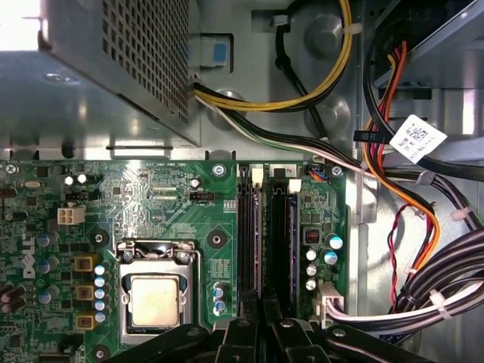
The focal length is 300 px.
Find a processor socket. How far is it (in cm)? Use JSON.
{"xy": [153, 306], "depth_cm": 18.3}
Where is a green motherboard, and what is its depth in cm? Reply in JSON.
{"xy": [119, 251], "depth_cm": 18.6}
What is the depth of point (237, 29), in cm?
19.5
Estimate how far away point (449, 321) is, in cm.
20.2
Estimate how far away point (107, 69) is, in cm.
6.7
